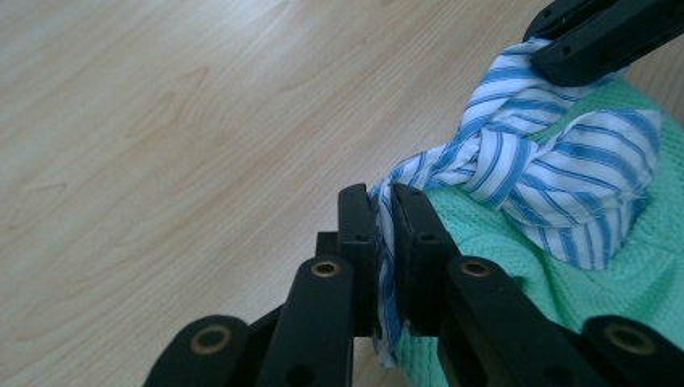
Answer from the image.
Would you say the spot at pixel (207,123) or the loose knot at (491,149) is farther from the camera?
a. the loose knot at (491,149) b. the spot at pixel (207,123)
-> b.
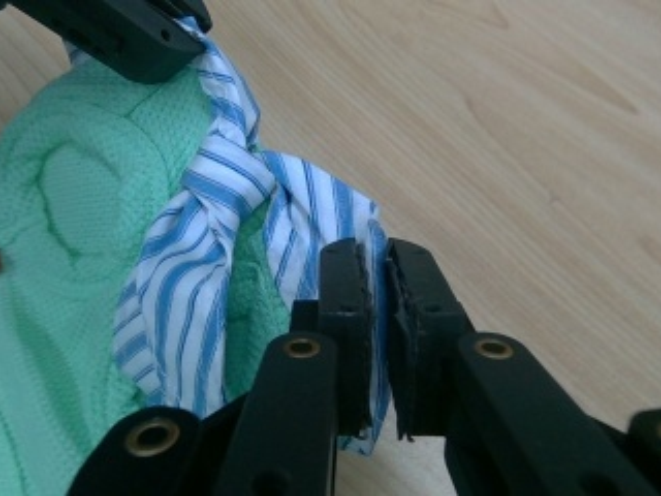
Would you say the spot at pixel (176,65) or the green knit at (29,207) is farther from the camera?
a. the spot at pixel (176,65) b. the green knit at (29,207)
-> b.
